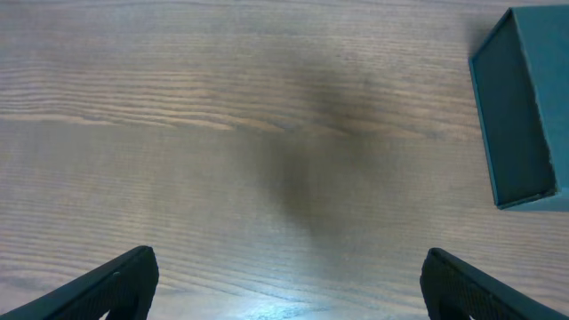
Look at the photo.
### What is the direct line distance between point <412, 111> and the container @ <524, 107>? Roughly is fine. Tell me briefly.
That's roughly 10 cm.

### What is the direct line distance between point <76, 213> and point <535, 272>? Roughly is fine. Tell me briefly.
That's roughly 48 cm.

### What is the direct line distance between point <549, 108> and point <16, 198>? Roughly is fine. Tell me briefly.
That's roughly 56 cm.

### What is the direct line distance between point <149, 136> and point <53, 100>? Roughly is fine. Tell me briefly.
That's roughly 16 cm.

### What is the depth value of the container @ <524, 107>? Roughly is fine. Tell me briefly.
Roughly 25 cm.

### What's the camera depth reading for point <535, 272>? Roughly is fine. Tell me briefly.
Roughly 27 cm.

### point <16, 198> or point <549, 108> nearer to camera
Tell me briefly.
It's point <549, 108>.

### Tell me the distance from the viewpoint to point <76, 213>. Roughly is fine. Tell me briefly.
Close to 33 cm.

